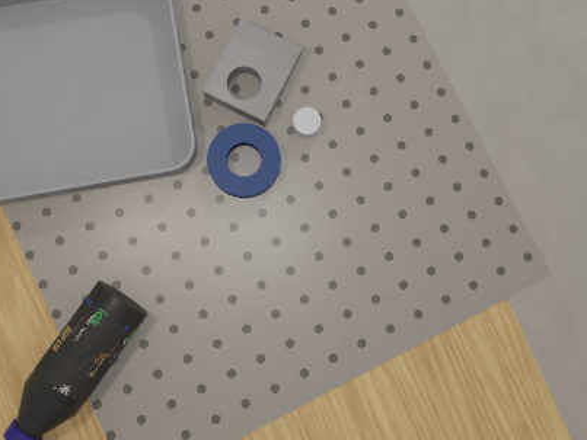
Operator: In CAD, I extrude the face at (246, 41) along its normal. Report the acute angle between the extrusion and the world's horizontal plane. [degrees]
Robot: 90
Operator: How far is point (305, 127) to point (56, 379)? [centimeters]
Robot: 30.7
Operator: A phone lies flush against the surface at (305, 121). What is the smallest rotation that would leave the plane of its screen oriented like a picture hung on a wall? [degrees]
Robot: 89
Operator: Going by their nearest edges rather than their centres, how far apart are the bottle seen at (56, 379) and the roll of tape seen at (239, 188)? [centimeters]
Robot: 12.8
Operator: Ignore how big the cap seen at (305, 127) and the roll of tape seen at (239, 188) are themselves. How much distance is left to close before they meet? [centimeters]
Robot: 2.2
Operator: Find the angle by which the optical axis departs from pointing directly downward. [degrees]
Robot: 4
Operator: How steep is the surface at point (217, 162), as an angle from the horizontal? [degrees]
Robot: 0
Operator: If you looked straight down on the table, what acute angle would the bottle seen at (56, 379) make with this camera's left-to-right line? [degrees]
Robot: 55
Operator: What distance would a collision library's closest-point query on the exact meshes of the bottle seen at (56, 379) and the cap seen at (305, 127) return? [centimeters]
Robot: 21.3
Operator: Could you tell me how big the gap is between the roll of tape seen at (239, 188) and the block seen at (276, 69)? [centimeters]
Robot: 0.5
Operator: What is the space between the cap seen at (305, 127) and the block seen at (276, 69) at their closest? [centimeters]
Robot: 2.1
